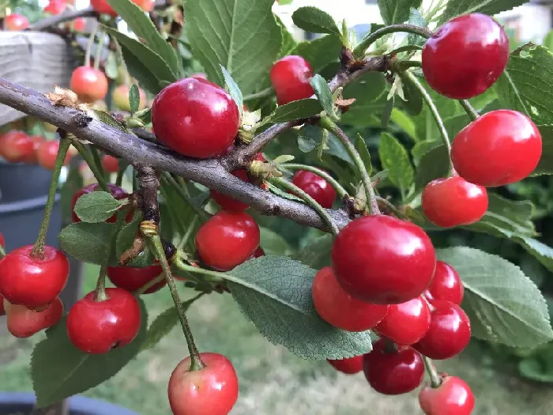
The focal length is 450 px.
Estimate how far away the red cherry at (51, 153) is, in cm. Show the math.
Edges: (36, 154), (70, 154)
Actual span ≈ 2.0 cm
Span in the image = 70 - 36 = 34 px
Distance from the camera = focal length * actual span / span in the image = 450 * 2.0 / 34 = 26.5 cm
